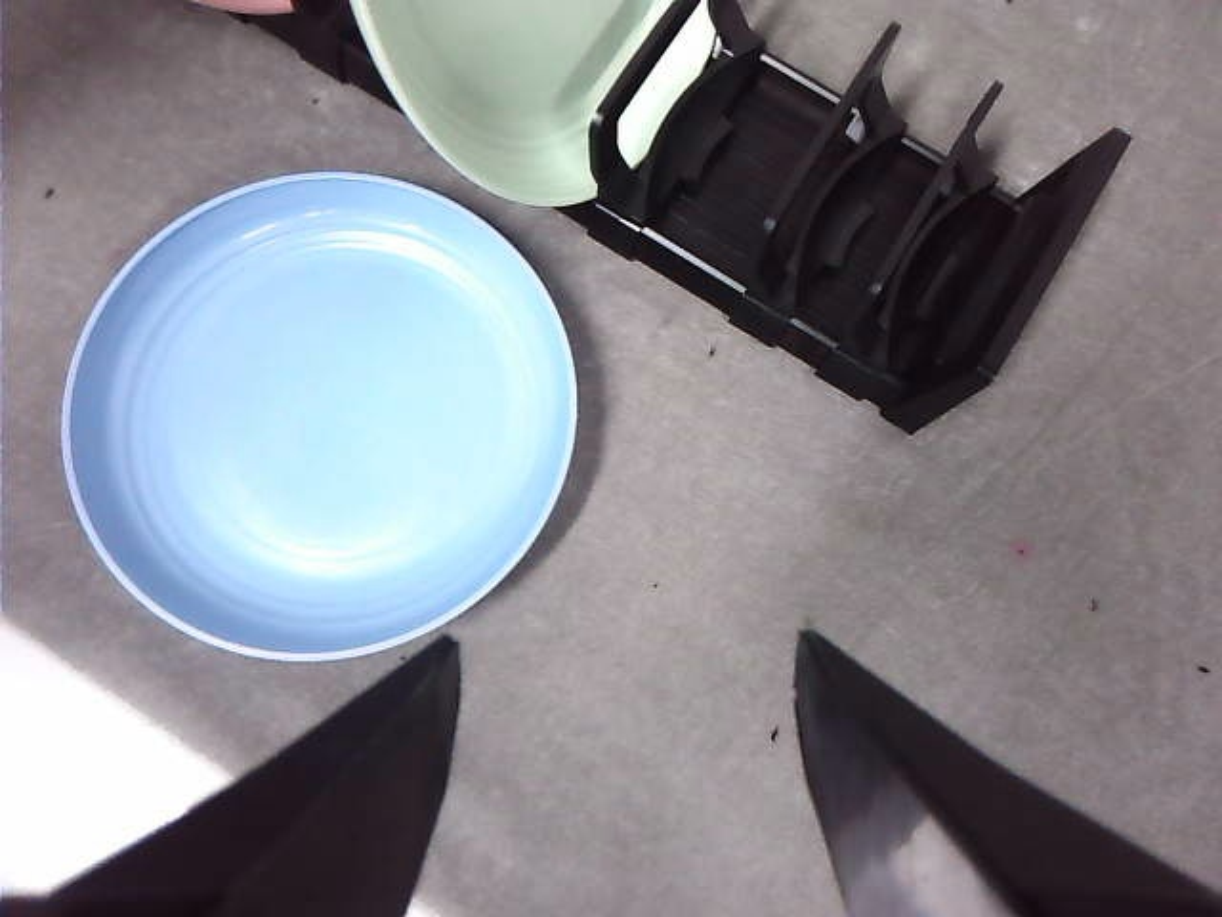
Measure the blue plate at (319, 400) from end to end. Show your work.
True span ≈ 19.8 cm
Opposite edges: (63, 416), (575, 416)
Span in the image = 575 − 63 = 512 px
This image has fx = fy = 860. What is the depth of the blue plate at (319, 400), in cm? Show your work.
Depth = focal length × true span ÷ span in the image = 860 × 19.8 ÷ 512 = 33.3 cm
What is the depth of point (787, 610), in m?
0.36
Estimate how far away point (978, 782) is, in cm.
8.1
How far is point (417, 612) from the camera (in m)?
0.33
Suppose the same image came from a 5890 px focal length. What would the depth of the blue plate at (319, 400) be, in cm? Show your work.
Depth = focal length × true span ÷ span in the image = 5890 × 19.8 ÷ 512 = 227.8 cm
